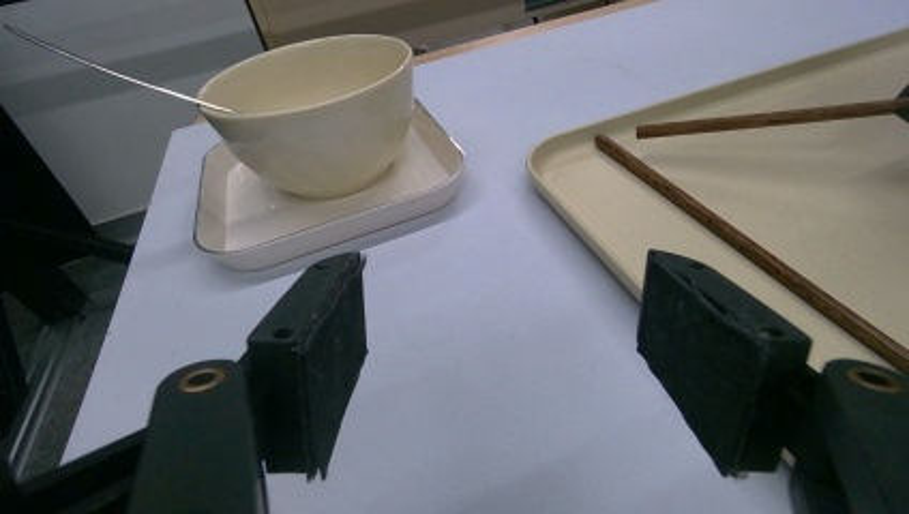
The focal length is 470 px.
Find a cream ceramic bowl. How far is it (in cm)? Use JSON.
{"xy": [314, 121], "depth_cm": 22.2}
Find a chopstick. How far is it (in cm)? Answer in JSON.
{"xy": [850, 322], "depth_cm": 16.1}
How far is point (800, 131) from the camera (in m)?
0.263
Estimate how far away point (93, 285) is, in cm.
129.6
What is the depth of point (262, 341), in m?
0.068
